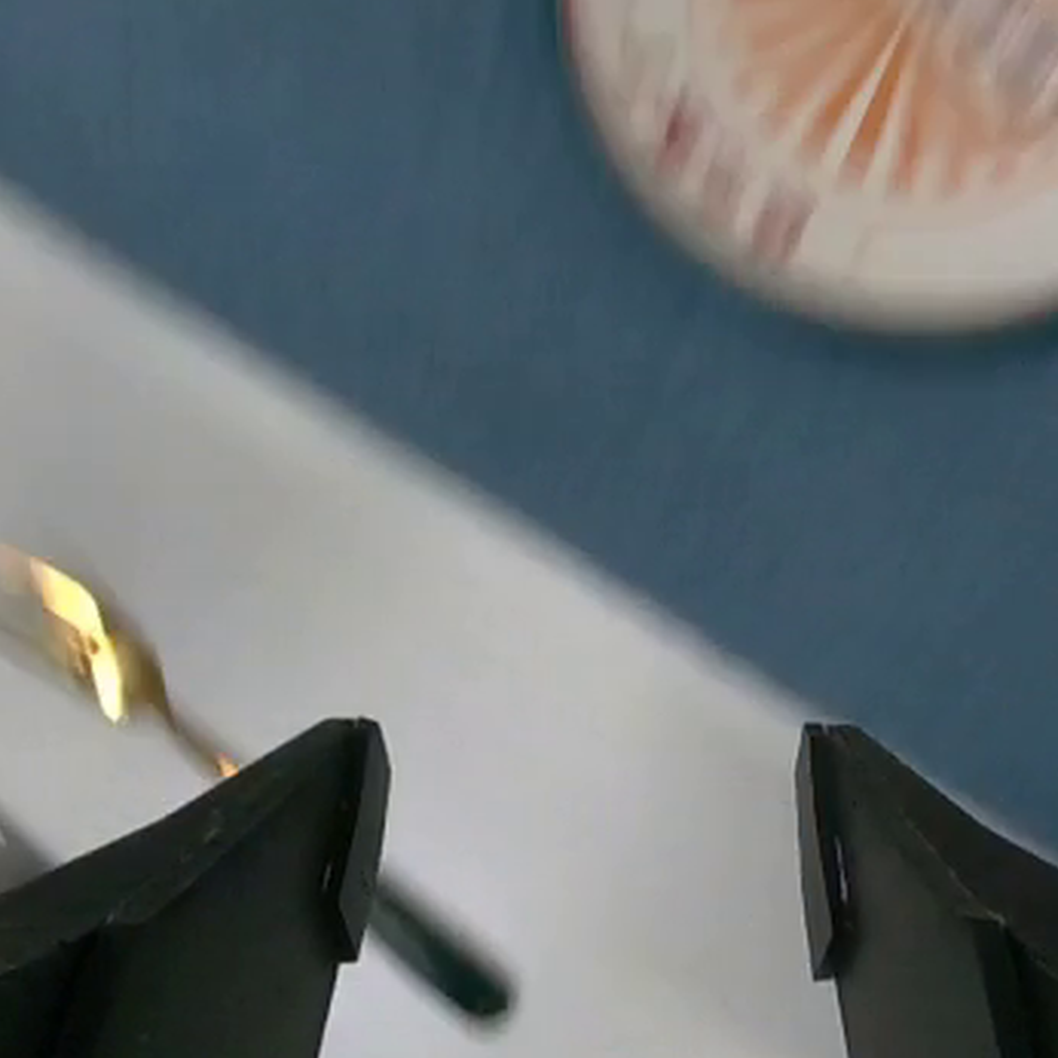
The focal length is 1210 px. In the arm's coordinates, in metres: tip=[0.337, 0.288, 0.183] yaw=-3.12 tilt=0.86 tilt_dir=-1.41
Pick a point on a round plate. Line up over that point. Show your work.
Round plate: pixel (915, 99)
Going straight down, the gripper lands at: (712, 660)
Error right in the image ~ 0.049 m
Error up in the image ~ 0.137 m
Image right, in the arm's axes = (cos(yaw), sin(yaw)) = (cos(-3.12), sin(-3.12)) = (-1.000, -0.022)
Image up, in the arm's axes = (-sin(yaw), cos(yaw)) = (0.022, -1.000)
Move = error right * image right + error up * image up = 0.049 * (-1.000, -0.022) + 0.137 * (0.022, -1.000) = (-0.046, -0.138) m
Goal = tip + move = (0.337, 0.288) + (-0.046, -0.138) = (0.291, 0.150) m
Length of the move = sqrt((-0.046)**2 + (-0.138)**2) = 0.145 m
Already lined up (within 0.02 m)? 0.145 >= 0.02, so no
